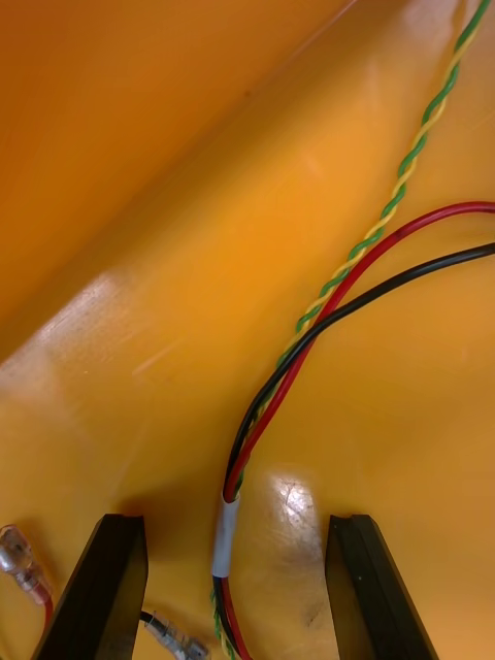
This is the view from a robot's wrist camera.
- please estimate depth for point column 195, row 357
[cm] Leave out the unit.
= 8.6
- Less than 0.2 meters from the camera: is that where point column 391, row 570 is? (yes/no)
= Yes.
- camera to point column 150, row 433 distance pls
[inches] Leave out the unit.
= 3.6
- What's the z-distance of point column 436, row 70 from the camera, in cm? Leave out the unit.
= 6.7
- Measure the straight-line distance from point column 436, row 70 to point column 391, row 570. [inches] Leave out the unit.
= 3.7
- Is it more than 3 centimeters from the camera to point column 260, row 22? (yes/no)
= Yes.
